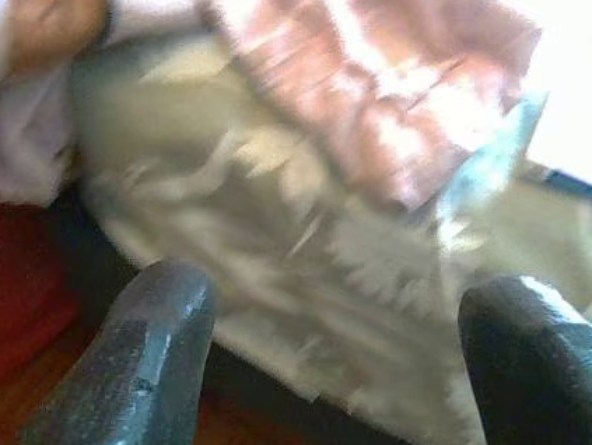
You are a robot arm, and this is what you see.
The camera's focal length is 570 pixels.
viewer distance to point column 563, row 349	7.1 centimeters
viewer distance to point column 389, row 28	37.8 centimeters
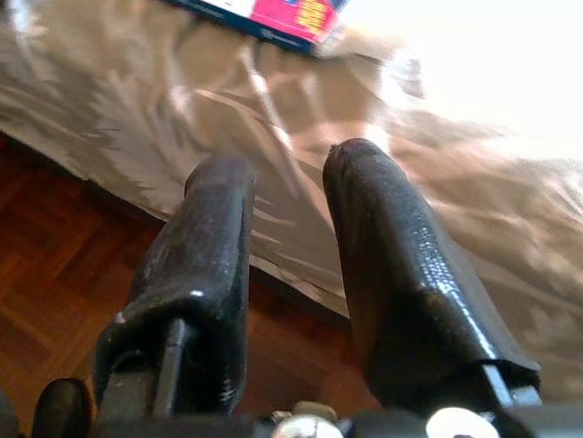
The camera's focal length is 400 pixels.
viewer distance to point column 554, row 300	22.1 centimeters
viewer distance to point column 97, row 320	61.6 centimeters
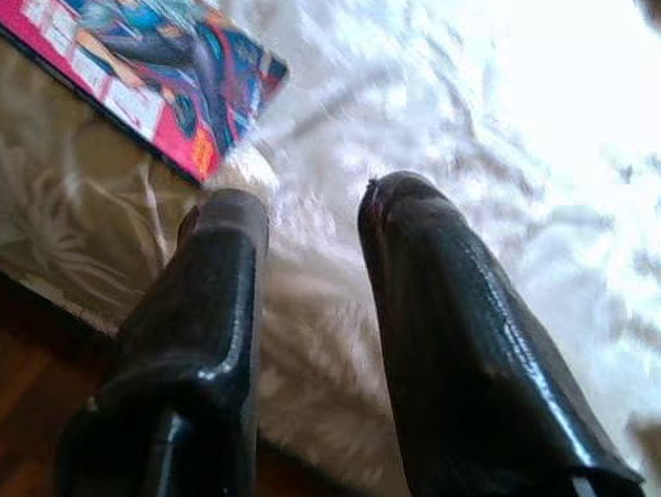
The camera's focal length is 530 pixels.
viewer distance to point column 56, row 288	48.6 centimeters
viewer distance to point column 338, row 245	46.6 centimeters
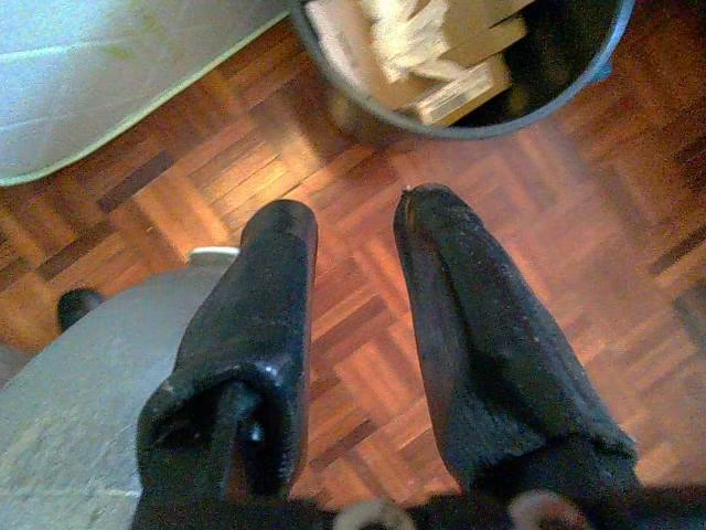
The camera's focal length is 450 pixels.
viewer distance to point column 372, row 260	66.9 centimeters
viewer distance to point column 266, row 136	63.9 centimeters
